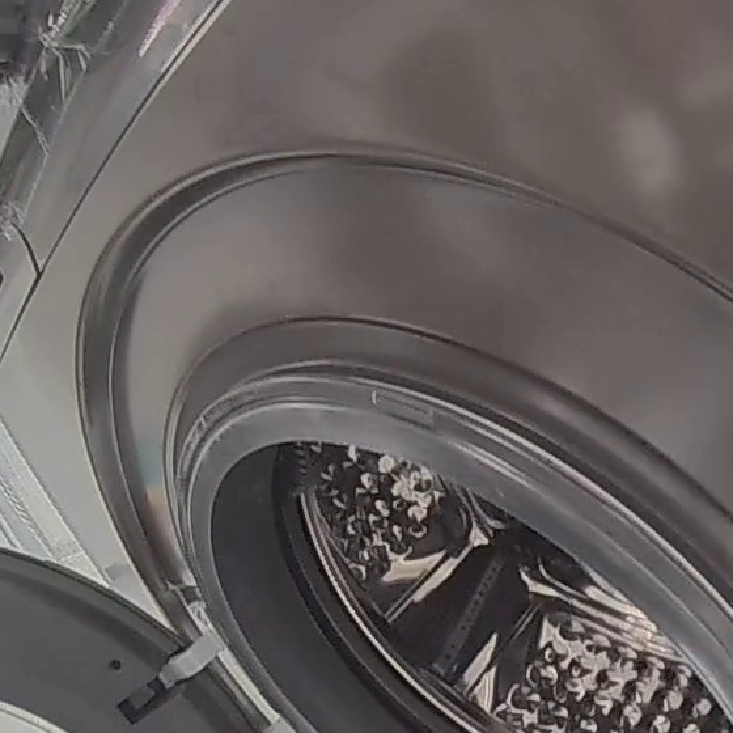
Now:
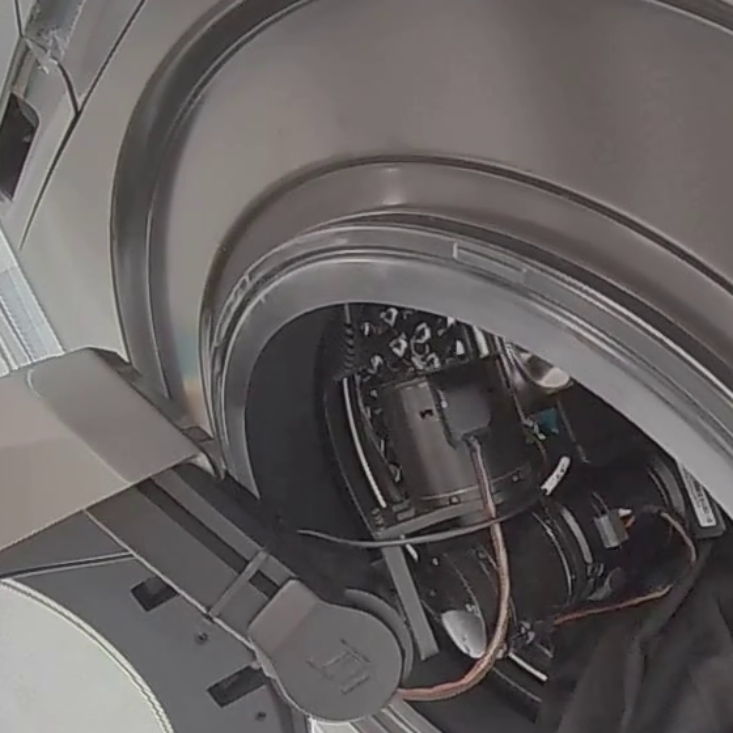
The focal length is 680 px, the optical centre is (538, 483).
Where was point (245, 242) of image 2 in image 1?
[196, 389]
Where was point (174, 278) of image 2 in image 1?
[137, 420]
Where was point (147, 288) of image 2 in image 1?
[113, 430]
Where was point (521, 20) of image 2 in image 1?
[402, 212]
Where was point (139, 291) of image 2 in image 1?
[107, 433]
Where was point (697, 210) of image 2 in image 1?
[561, 357]
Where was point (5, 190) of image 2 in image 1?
out of view
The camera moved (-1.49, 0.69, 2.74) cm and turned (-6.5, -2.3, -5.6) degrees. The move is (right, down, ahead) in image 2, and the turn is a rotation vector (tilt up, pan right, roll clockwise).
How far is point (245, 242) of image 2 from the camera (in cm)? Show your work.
Same point in image 1: (196, 389)
Lens distortion: too large to triangulate
Estimated depth ≈ 21.7 cm
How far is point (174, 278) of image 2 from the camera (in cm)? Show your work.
Same point in image 1: (137, 420)
Lens distortion: too large to triangulate
Estimated depth ≈ 25.7 cm
